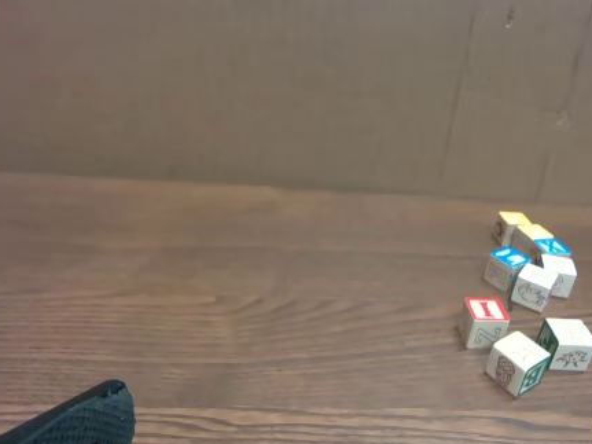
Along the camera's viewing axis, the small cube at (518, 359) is 12 in out.
